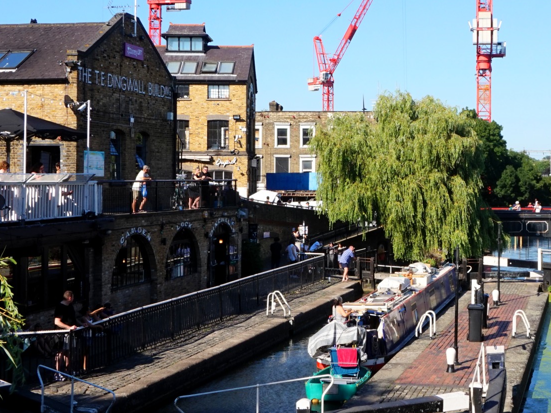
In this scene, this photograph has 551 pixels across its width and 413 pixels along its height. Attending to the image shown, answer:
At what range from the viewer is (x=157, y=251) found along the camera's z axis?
2506 cm

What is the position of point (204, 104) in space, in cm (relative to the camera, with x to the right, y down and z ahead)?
(-403, -599, 5292)

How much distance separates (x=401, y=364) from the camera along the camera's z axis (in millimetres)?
17701

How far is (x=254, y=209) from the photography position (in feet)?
111

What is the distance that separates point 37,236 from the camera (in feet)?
59.0

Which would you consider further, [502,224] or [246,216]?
[502,224]

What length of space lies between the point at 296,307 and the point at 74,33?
11538 millimetres

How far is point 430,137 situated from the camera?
33583mm

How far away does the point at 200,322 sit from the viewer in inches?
871

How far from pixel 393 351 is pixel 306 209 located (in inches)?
794

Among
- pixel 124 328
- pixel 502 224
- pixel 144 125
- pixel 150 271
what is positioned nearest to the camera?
pixel 124 328

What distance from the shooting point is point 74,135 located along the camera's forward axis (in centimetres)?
2163

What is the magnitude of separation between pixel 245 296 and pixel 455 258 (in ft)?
37.1

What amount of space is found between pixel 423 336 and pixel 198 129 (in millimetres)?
33499

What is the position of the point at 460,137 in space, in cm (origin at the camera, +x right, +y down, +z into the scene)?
(717, -268, 3397)

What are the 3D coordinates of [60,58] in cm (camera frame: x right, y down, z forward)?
(-635, -445, 2775)

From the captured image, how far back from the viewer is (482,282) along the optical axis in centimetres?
2824

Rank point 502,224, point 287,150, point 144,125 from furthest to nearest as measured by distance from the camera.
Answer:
point 287,150
point 502,224
point 144,125

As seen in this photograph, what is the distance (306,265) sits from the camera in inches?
1162

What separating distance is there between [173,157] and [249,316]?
10.8 meters

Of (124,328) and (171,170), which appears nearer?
(124,328)

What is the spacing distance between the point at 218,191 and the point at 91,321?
11747 millimetres

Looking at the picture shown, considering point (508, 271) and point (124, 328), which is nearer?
point (124, 328)
